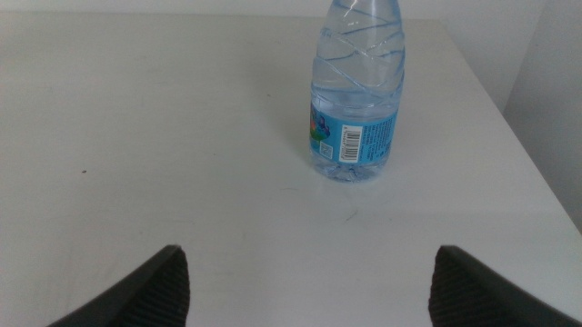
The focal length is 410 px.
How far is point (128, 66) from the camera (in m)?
0.46
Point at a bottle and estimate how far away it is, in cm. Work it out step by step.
Pixel: (358, 62)
Endpoints: (311, 88), (401, 92)
Span in pixels = sqrt((401 - 311)^2 + (92 - 88)^2) = 90 px
True span ≈ 6.0 cm
Distance = focal length * true span / span in pixels = 410 * 6.0 / 90 = 27.3 cm
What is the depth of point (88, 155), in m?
0.34
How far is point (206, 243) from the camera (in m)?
0.27
